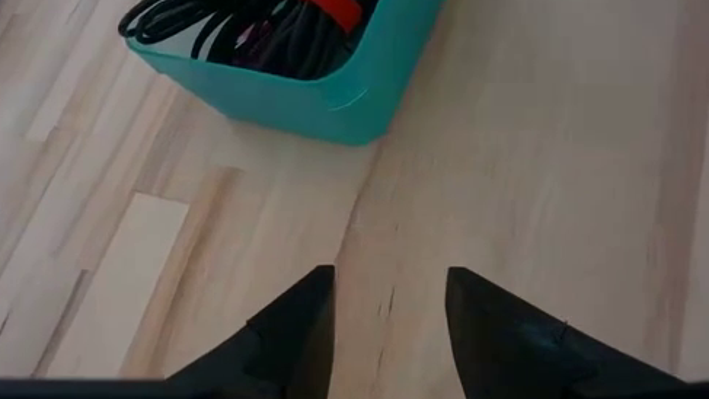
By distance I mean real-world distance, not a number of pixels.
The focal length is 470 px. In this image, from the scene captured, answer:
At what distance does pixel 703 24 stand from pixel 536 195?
4.39 inches

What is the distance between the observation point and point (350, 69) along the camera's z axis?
18.7 centimetres

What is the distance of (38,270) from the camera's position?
0.267m

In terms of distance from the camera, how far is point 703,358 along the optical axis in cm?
16.6

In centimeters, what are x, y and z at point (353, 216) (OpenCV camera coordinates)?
(-0.1, 0.8, 22.5)

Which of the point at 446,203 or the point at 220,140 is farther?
the point at 220,140

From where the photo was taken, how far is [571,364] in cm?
6.3

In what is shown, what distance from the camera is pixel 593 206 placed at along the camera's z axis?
0.644 ft

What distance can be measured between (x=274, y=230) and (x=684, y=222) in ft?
0.582

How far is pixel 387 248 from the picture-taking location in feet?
0.703

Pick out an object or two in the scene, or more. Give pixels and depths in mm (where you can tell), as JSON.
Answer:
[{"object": "bin", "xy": [322, 96], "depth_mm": 192}, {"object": "USB-C Cables", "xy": [256, 10]}, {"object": "red tie", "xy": [326, 5]}]

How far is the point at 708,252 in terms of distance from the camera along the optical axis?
0.178m

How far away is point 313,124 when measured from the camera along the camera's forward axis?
0.227m

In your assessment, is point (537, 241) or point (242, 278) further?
point (242, 278)

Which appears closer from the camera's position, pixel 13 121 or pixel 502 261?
pixel 502 261

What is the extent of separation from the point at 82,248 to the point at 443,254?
0.201 meters

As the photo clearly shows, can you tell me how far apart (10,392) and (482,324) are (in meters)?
0.069

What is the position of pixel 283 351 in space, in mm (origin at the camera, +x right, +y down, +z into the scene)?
(-10, 21, 65)
